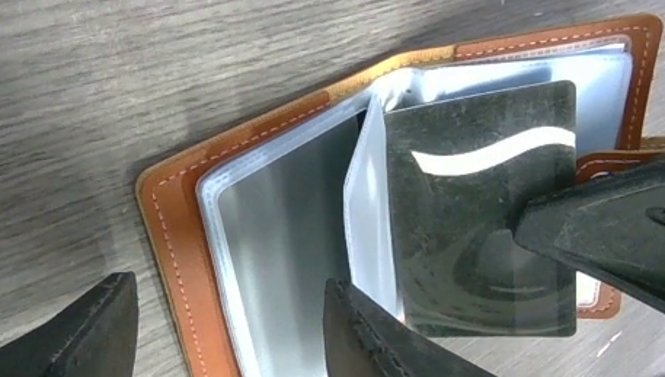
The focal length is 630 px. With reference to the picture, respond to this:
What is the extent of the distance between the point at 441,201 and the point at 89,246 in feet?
0.345

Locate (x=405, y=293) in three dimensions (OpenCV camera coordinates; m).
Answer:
(0.023, 0.035, 0.211)

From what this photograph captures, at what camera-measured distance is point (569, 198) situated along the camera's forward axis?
19.1cm

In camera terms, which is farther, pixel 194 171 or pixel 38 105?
pixel 194 171

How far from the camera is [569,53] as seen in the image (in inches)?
7.48

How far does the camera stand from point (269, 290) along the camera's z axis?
17.9 cm

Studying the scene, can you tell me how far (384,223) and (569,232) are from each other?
5.3 cm

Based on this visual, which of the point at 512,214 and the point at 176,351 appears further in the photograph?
the point at 512,214

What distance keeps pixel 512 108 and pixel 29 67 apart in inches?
5.12

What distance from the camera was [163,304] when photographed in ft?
0.536

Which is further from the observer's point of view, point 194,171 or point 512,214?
point 512,214

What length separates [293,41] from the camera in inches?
6.33

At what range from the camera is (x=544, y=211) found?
19.4 centimetres

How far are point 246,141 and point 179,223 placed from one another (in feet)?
0.087

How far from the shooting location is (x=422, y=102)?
18.7 centimetres

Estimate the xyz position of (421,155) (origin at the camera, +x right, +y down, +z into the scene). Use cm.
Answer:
(2.5, -1.0, 19.0)

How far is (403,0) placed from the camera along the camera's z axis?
182 millimetres

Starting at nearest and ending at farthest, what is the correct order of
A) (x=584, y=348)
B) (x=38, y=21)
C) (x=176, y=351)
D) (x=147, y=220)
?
1. (x=38, y=21)
2. (x=147, y=220)
3. (x=176, y=351)
4. (x=584, y=348)

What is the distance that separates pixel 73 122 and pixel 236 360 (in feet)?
0.287

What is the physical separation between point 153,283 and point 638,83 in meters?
0.150

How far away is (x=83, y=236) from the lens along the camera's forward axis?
140 mm

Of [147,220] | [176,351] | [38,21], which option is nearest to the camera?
[38,21]

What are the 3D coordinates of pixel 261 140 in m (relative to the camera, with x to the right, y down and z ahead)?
(-0.018, -0.012, 0.160)
